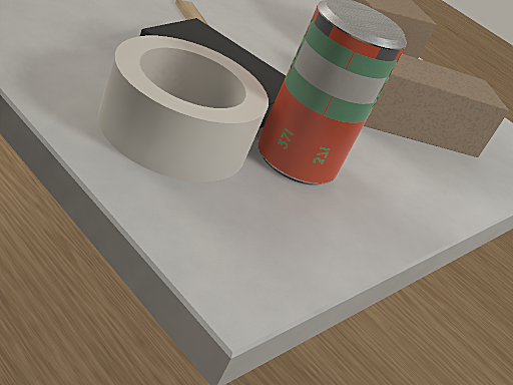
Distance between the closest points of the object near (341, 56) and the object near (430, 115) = 7.7 cm
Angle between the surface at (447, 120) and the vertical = 0 deg
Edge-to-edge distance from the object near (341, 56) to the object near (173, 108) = 1.0 cm
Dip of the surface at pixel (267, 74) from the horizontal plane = 0 deg
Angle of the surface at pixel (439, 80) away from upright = 90 deg
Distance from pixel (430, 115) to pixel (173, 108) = 29.1 cm
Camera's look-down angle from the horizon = 32 deg
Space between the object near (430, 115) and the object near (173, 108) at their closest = 13.3 cm
